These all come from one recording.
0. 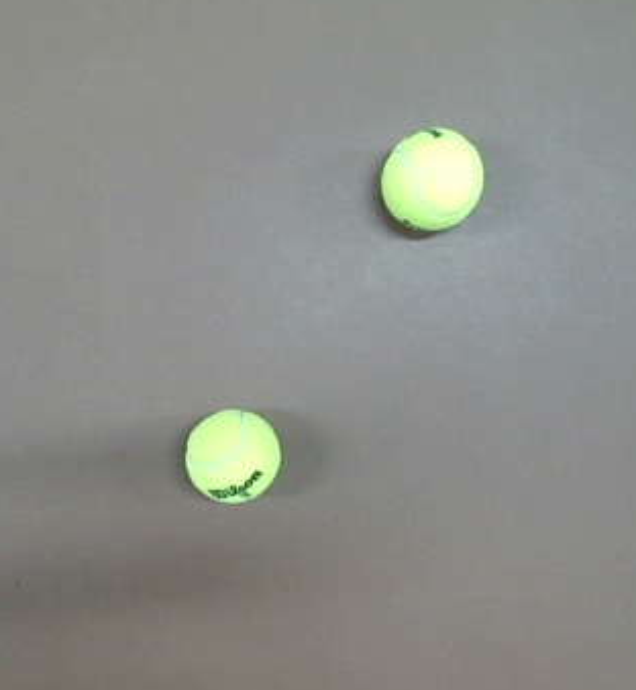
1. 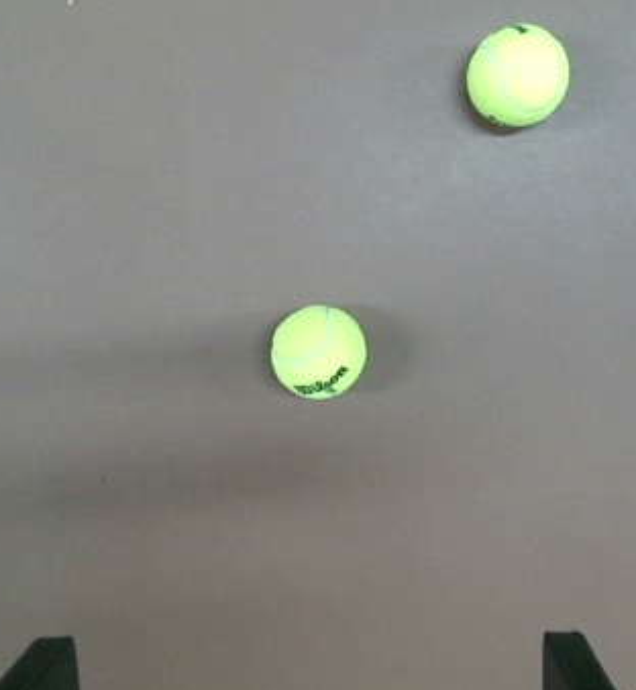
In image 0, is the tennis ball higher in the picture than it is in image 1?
no

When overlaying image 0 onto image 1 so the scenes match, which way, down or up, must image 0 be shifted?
up

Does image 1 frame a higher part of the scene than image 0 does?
no

